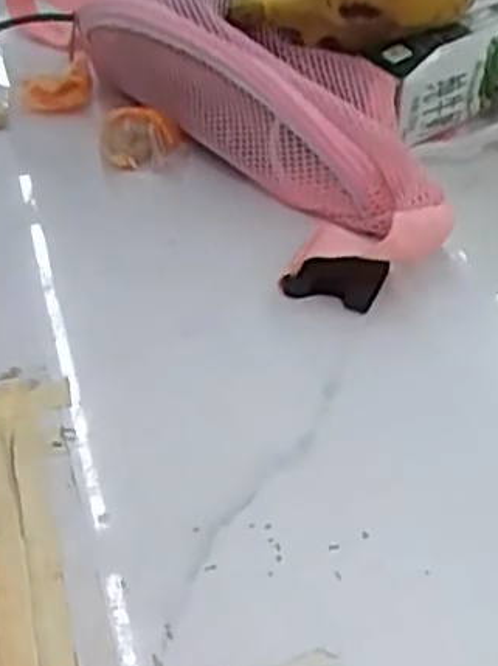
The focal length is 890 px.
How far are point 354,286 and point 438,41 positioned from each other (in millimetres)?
181

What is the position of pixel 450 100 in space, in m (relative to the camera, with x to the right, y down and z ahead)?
(0.110, -0.126, 0.526)

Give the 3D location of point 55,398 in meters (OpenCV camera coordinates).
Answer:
(-0.084, 0.028, 0.381)

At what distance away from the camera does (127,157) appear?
51.9cm

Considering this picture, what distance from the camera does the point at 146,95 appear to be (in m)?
0.542

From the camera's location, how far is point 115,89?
570 mm

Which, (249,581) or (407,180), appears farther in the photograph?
(407,180)

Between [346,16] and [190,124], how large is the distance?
0.100 m

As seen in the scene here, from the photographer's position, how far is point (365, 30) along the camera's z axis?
50.1cm

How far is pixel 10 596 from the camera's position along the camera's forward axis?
11.87 inches

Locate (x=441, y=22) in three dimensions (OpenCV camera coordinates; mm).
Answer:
(102, -164, 516)

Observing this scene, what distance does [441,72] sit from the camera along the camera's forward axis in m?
0.512

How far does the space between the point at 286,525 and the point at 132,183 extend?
0.849 feet

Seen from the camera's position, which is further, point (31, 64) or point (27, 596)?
point (31, 64)

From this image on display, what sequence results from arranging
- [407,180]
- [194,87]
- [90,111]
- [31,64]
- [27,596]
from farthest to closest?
[31,64], [90,111], [194,87], [407,180], [27,596]

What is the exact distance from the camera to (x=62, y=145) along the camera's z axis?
534 millimetres

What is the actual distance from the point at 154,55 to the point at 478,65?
7.00 inches

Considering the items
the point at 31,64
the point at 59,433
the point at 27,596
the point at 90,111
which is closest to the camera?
the point at 27,596

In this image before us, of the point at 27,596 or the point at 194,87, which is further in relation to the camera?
the point at 194,87

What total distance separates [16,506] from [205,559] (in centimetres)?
7.7

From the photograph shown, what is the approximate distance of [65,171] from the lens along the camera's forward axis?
0.522m

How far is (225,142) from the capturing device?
0.501 m

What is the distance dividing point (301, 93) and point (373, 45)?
84 mm
